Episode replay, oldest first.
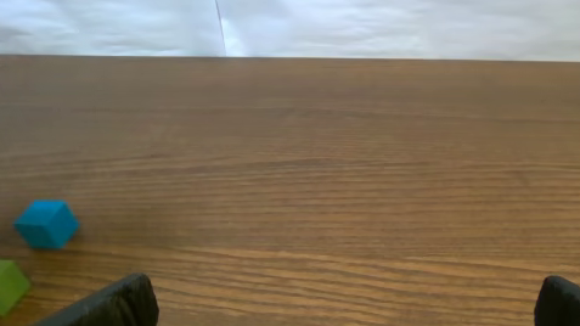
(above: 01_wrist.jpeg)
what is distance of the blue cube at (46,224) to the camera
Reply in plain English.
The distance from the camera to the blue cube at (46,224) comes out to 29.9 centimeters.
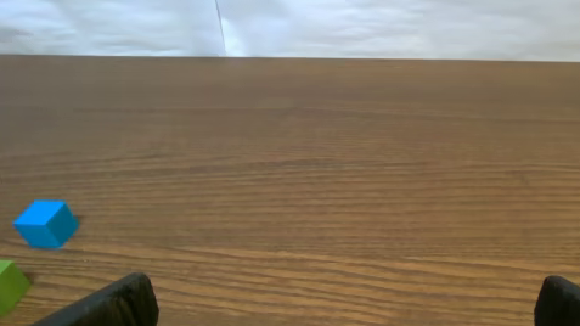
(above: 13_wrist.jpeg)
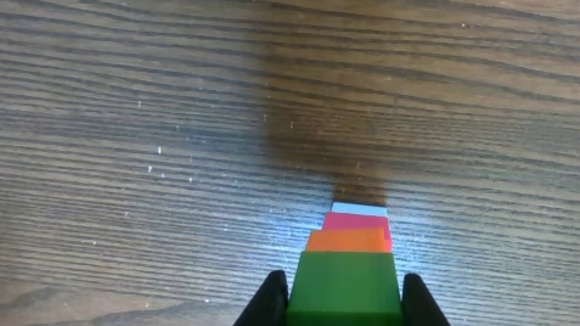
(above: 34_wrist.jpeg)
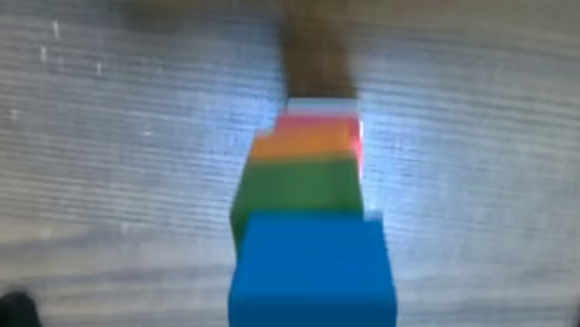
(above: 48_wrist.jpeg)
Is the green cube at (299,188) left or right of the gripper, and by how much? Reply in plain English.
To be in line with the green cube at (299,188), the fingertips should slide 0.2 centimeters to the left.
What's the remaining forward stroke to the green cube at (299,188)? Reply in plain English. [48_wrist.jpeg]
The forward distance from the fingertips along the approach axis to the green cube at (299,188) is 4.1 centimeters.
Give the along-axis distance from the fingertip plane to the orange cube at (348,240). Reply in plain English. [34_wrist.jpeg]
The gripper's remaining advance to be level with the orange cube at (348,240) is 2.0 centimeters.
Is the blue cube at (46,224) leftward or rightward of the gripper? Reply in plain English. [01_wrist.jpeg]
Relative to the gripper, the blue cube at (46,224) is on the left.
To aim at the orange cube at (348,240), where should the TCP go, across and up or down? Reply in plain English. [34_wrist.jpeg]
The in-plane displacement between the gripper axis and the orange cube at (348,240) amounts to 0.1 centimeters to the right and 0.2 centimeters up.
